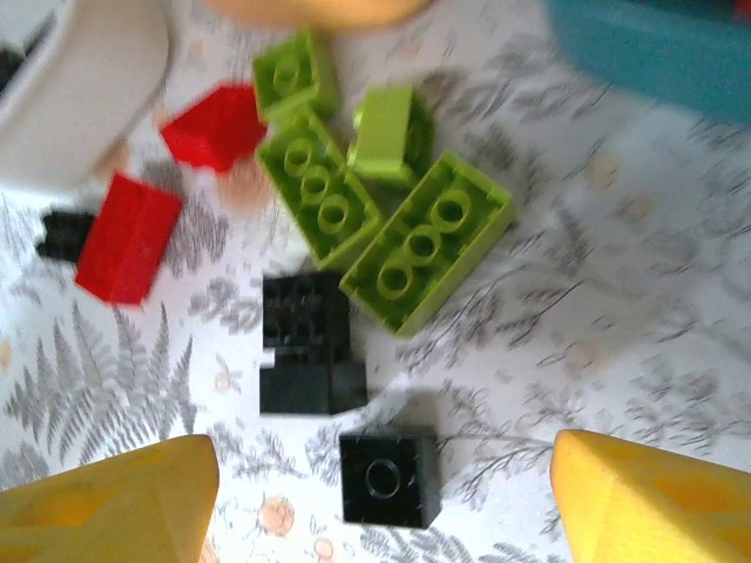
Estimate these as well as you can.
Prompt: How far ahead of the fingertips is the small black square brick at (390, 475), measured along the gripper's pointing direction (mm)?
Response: around 48 millimetres

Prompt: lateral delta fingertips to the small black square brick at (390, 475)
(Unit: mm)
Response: 3 millimetres to the right

